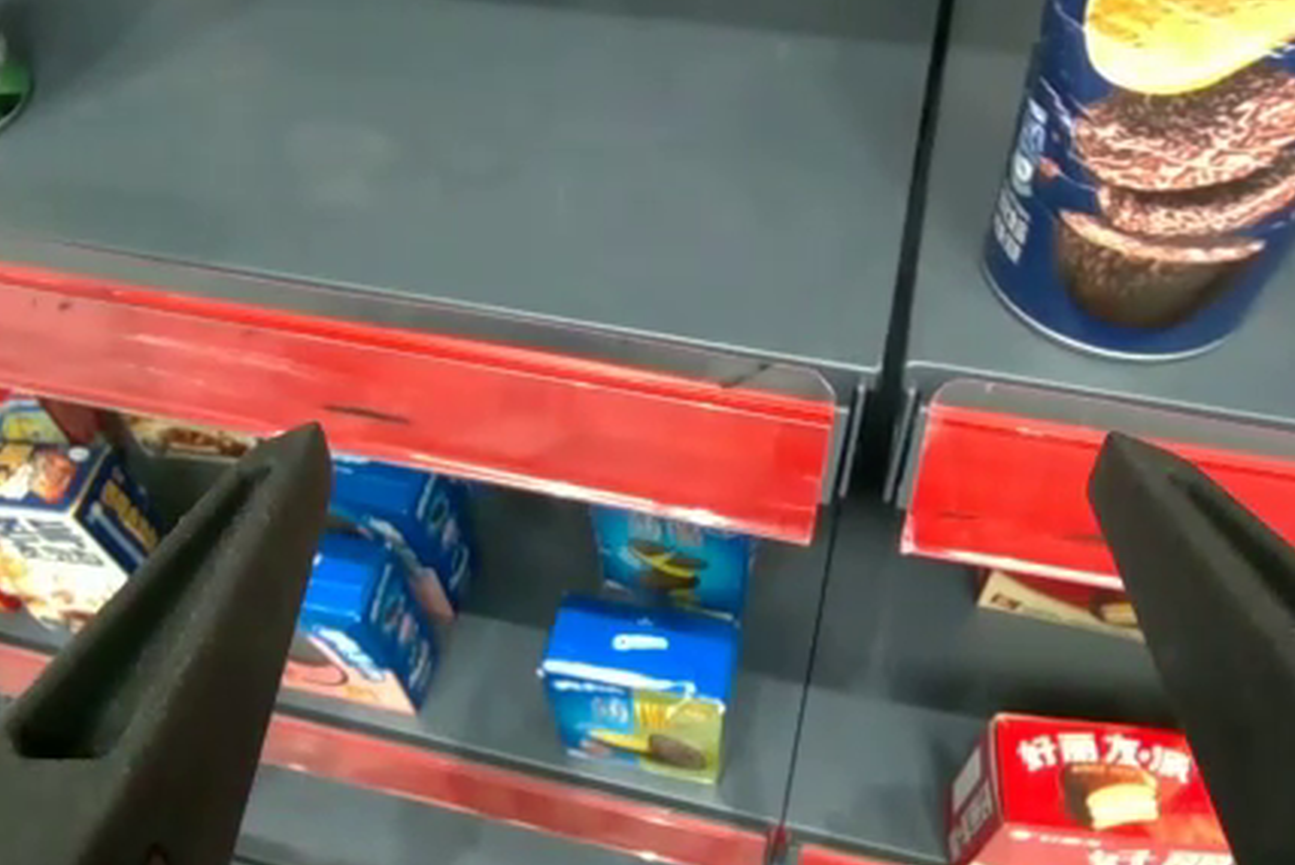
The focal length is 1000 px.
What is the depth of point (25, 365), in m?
0.302
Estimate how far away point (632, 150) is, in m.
0.304
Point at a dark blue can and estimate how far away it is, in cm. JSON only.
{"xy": [1229, 65], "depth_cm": 19.3}
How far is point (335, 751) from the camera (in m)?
0.637
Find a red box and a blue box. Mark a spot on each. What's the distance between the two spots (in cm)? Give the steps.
Red box: pixel (1081, 805), depth ≈ 48.1 cm
Blue box: pixel (635, 669), depth ≈ 51.0 cm
Offset in the image plane ≈ 22.4 cm
Depth offset = 51.0 − 48.1 = 2.9 cm
Total distance = √(offset in the image plane² + depth offset²) = √(22.4² + 2.9²) = 22.6 cm
